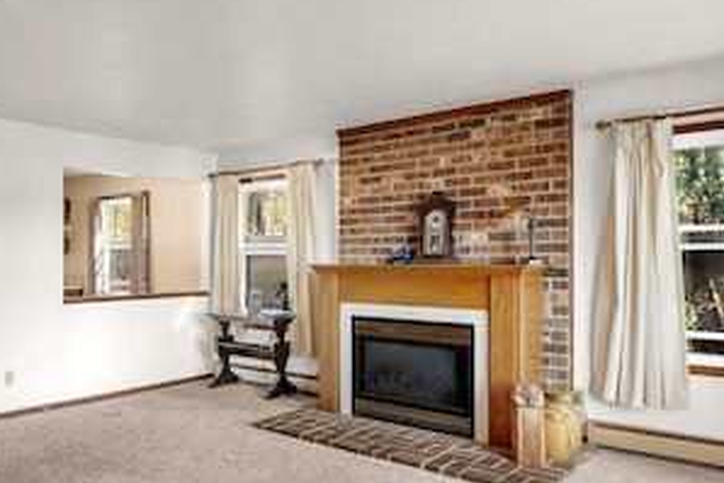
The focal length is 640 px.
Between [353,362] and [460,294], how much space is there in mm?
1067

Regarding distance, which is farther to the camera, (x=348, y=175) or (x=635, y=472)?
(x=348, y=175)

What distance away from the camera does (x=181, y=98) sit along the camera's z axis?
4.39 m

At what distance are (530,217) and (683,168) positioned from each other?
0.93 metres

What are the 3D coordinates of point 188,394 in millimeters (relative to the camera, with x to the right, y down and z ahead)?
(-1625, 1413, 5654)

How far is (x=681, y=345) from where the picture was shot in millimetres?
4249

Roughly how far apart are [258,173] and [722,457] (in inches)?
167

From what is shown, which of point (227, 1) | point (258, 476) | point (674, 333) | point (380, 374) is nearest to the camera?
point (227, 1)

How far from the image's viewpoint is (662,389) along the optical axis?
4.29 m

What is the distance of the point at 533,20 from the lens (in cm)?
329

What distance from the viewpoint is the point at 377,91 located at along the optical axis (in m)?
4.45

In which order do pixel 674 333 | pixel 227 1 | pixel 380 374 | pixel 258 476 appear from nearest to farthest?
pixel 227 1, pixel 258 476, pixel 674 333, pixel 380 374

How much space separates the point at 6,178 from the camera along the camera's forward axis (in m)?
4.72

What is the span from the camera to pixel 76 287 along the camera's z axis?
776 cm

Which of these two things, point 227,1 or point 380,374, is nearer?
point 227,1

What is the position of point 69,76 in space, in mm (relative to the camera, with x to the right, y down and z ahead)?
(-1819, -1019, 3744)

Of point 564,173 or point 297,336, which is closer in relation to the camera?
point 564,173

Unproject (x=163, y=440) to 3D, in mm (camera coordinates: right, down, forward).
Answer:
(-1373, 1368, 4168)

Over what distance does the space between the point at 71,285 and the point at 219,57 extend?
5.44 meters

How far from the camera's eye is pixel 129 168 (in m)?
5.77

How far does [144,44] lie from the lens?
328 centimetres

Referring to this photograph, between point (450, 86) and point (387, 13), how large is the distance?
1428 mm

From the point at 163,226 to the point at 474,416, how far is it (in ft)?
13.5
